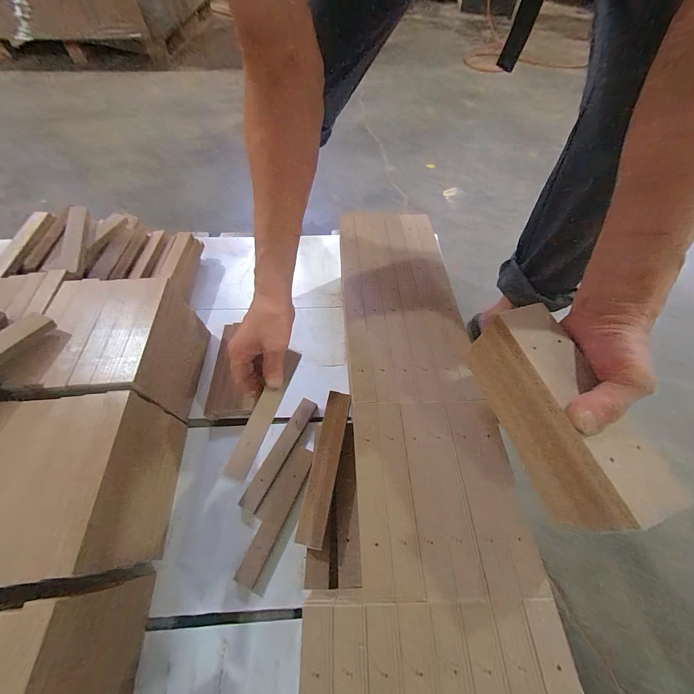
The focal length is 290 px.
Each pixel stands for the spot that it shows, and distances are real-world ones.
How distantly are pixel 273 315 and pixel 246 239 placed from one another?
1.670 ft

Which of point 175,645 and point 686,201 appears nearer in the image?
point 686,201

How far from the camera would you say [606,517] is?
0.212 metres

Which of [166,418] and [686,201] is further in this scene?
[166,418]

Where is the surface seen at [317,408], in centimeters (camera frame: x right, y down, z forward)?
(-4.9, 10.2, 48.6)

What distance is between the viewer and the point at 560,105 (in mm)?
1649

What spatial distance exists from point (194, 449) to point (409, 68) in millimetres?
2116

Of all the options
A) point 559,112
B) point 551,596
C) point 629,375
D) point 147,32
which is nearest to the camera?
point 629,375

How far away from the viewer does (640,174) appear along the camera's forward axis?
252 mm

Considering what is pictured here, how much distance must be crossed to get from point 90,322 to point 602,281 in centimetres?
60.9

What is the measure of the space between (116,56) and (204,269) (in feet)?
7.658

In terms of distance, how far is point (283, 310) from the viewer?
357 mm

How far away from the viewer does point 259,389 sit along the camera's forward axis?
0.389 metres

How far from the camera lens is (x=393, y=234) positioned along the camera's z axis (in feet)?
1.658

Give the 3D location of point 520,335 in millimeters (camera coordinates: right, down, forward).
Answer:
(152, -10, 257)

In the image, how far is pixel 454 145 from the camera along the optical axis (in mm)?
1430

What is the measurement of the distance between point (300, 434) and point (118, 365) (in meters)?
0.260

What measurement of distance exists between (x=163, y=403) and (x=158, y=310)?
0.439 feet

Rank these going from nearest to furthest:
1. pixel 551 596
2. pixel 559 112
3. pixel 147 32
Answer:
1. pixel 551 596
2. pixel 559 112
3. pixel 147 32

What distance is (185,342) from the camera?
0.487 meters

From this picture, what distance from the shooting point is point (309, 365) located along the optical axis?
0.527 metres

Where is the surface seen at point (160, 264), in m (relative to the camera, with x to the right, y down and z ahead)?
(-0.375, -0.166, 0.591)
